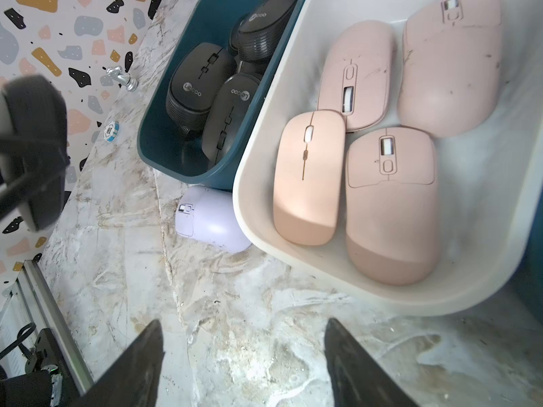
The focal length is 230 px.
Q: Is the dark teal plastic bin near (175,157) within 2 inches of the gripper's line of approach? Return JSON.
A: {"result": false}
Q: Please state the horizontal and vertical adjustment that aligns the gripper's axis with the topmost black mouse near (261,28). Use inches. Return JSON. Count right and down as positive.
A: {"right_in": 0.6, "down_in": -5.1}
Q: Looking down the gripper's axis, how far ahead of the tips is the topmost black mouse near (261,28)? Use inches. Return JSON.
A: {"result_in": 8.1}
